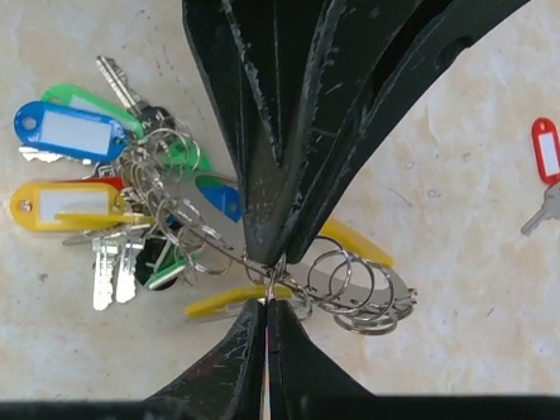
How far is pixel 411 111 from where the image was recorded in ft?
1.032

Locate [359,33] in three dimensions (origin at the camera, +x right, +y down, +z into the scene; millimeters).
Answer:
(15, -34, 97)

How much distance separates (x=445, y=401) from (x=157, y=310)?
0.227m

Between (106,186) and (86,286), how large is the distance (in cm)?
4.8

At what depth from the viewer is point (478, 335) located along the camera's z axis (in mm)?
323

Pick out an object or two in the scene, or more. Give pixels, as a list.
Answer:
- large thin grey metal keyring (151,206)

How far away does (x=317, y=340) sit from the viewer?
10.91 inches

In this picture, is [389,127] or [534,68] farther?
[534,68]

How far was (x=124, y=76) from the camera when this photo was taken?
249 mm

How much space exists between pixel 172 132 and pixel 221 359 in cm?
17.0

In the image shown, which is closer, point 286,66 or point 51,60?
point 286,66

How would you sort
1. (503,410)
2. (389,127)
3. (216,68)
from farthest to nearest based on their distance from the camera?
(216,68)
(389,127)
(503,410)

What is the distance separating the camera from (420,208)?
31.1cm

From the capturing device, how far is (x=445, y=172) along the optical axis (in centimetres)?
32.1

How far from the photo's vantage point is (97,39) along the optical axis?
0.804 ft

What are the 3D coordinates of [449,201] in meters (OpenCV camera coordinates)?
(0.110, -0.005, 0.321)

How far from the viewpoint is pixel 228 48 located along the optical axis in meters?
0.145

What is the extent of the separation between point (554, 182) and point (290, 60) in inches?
12.02
